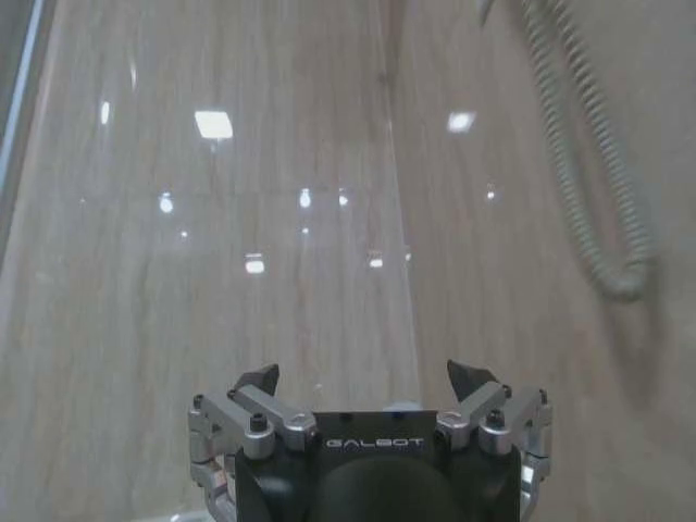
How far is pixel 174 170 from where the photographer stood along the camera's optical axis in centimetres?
101.9

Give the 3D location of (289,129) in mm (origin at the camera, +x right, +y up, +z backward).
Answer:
(-185, 320, -1096)

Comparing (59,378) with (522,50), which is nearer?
(522,50)

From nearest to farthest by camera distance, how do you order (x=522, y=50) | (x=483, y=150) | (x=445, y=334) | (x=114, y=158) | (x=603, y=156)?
(x=603, y=156) → (x=522, y=50) → (x=483, y=150) → (x=445, y=334) → (x=114, y=158)

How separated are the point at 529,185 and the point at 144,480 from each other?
0.892m

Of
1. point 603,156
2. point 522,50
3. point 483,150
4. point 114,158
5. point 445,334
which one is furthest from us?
point 114,158

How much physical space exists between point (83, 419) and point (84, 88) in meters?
0.740

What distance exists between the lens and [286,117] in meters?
1.106

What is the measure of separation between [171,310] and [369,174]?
62.9 cm

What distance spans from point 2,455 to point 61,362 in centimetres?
17.0

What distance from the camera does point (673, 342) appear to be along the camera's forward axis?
0.908 feet

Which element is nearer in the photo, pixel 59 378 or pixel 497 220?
pixel 497 220

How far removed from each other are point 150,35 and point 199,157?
15.32 inches

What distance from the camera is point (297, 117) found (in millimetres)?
1111

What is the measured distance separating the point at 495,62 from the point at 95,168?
41.66 inches

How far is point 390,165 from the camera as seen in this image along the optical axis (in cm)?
110.0

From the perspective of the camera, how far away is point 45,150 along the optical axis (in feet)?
3.266

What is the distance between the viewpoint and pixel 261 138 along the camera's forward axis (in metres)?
1.076

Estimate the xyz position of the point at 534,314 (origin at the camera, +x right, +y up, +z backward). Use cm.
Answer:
(24.2, -4.7, -45.2)

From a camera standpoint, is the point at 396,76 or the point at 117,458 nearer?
the point at 117,458

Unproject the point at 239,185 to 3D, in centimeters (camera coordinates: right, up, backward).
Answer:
(-32.0, 17.8, -102.7)

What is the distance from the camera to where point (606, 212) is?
13.28 inches

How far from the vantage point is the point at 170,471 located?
0.798 m
